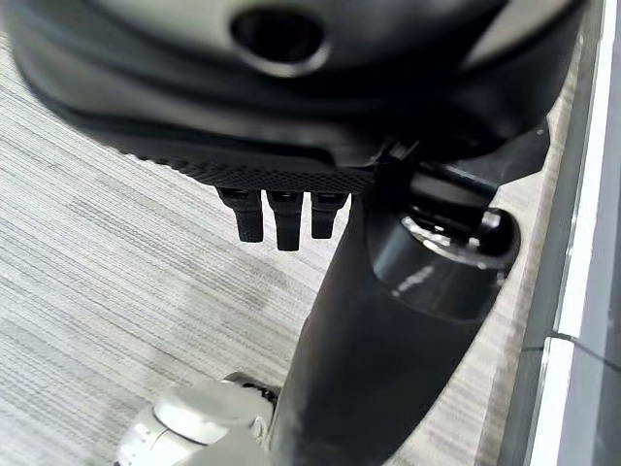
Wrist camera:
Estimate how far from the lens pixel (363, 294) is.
about 7.1 centimeters
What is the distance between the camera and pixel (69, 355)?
about 50.2 centimeters
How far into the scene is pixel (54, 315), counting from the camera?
about 51.4 centimeters
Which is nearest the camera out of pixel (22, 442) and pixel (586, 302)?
pixel (22, 442)
